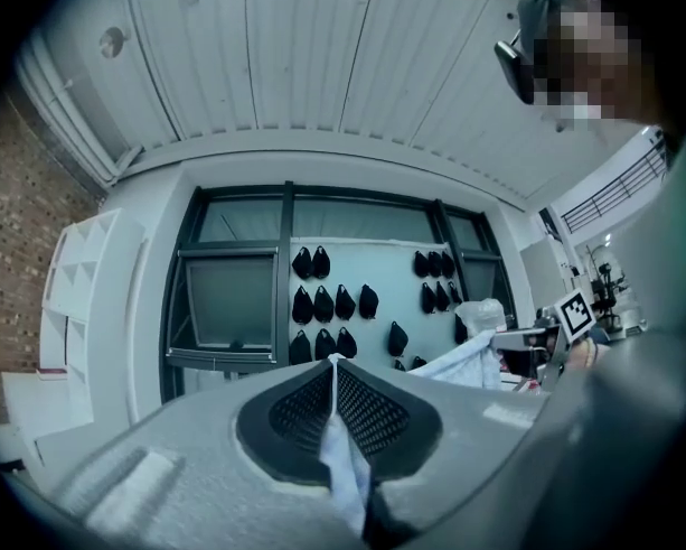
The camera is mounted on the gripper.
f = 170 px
[request] Depth of the point at column 229, row 223 from the viewer? Give it in m. No need to be exact. Number only.
[reply] 1.4
[request] Guess how far the point at column 398, row 305 is from the lens. Give it in m. No need to be exact. Number only.
[reply] 1.4
[request] Of the two, the point at column 392, row 277 and the point at column 316, row 348, which one is farther back?
[reply] point at column 392, row 277
[request] From this vantage point, how far off is the point at column 317, row 227? Give it in m. No need to be exact. Number only.
[reply] 1.6
[request] Which of the point at column 268, row 146 and the point at column 439, row 187 is at the front, depth-wise?
[reply] point at column 268, row 146
